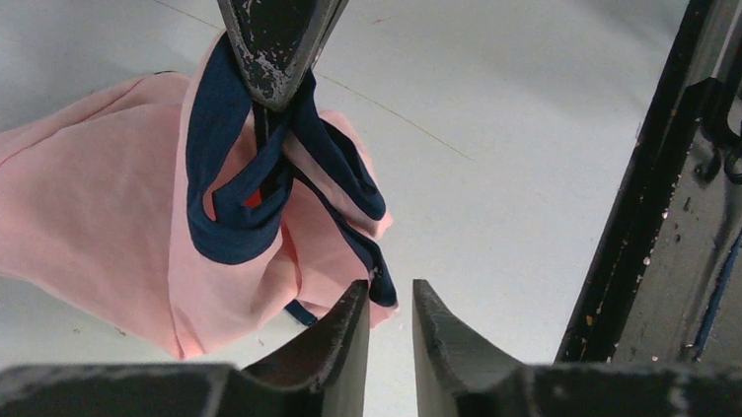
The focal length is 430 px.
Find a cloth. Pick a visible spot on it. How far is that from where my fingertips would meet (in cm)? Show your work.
Where the fingertips would meet: pixel (389, 291), depth ≈ 14.9 cm
Cloth: pixel (194, 168), depth ≈ 12.2 cm
Forward = object depth − fingertip depth = 12.2 − 14.9 = -2.7 cm
Right of the fingertips ≈ -5.6 cm
Down from the fingertips ≈ -3.9 cm
Total distance = √(forward² + right² + down²) = √((-2.7)² + (-5.6)² + (-3.9)²) = 7.3 cm
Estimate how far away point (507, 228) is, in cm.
24.3
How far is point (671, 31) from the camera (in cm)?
27.2
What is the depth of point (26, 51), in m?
0.186
